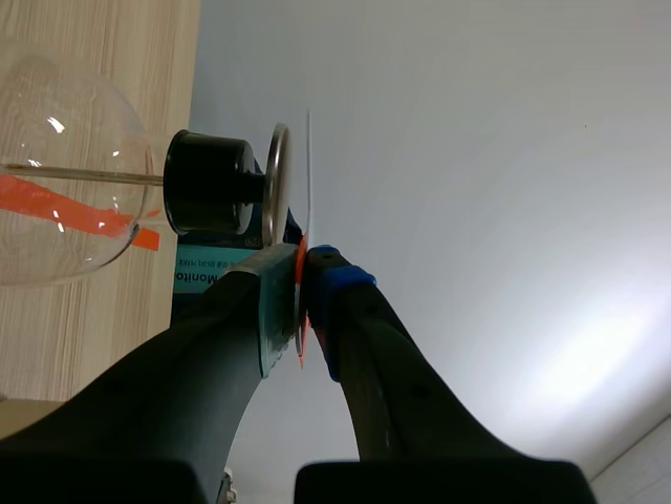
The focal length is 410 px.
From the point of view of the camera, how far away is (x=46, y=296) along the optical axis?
0.256 meters

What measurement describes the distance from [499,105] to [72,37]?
87.6 centimetres

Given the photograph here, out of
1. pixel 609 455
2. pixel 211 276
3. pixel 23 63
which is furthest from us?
pixel 609 455

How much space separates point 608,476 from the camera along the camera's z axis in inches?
78.84

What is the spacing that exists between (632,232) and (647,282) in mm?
227

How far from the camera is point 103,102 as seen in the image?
12.06 inches

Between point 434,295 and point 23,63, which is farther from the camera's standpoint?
point 434,295

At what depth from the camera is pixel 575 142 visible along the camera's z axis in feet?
3.218

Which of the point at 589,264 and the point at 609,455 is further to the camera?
the point at 609,455

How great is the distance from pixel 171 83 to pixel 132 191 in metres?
0.342

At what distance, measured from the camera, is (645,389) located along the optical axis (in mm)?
1605

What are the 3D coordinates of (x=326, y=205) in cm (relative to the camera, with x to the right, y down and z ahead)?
(-4.1, -11.8, 109.5)

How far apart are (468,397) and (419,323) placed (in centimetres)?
51.2

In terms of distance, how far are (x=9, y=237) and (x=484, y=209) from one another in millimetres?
1048

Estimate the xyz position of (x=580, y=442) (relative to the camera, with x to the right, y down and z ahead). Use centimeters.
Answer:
(110.9, 89.8, 188.3)

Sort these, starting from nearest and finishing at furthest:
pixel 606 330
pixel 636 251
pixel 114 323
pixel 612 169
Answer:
pixel 114 323 → pixel 612 169 → pixel 636 251 → pixel 606 330

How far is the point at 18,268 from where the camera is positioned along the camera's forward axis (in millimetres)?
229

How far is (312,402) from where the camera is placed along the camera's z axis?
5.548 feet

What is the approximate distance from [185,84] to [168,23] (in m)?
0.075

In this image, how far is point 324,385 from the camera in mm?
1620

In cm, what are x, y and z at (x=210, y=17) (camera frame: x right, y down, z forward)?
(-26.6, -46.8, 81.8)

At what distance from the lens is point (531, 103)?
0.928 meters

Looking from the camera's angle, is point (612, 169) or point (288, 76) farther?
point (612, 169)
